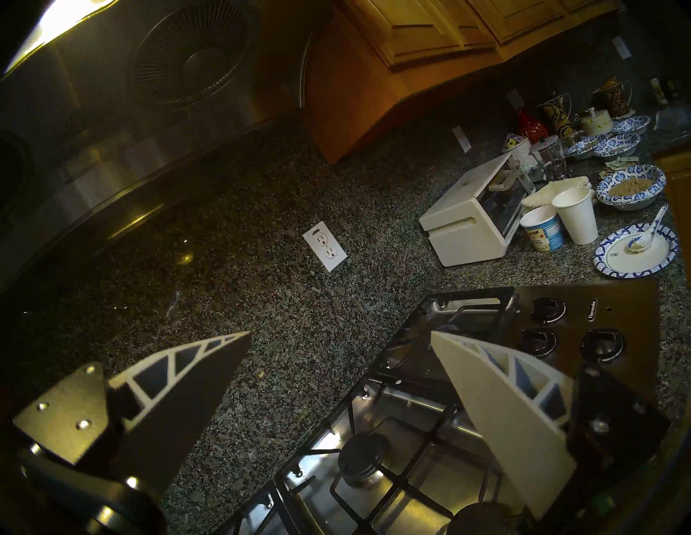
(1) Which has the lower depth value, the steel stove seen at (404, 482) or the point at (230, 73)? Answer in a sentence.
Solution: The steel stove seen at (404, 482) and the point at (230, 73) differ in depth, and the closer of them is the steel stove seen at (404, 482).
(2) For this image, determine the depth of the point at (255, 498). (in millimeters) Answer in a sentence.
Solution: The point at (255, 498) lies at roughly 428mm from the camera.
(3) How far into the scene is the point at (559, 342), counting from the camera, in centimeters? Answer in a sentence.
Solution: The distance between the lens and the point at (559, 342) is 35.7cm.
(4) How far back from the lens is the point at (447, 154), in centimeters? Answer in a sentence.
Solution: The distance from the camera to the point at (447, 154) is 95.4cm.
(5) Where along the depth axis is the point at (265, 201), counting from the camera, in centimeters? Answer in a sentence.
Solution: The camera is separated from the point at (265, 201) by 59.0cm.
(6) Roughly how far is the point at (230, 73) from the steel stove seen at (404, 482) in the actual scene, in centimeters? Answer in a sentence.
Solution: Measured in 3D, the distance from the point at (230, 73) to the steel stove seen at (404, 482) is 69.0cm.
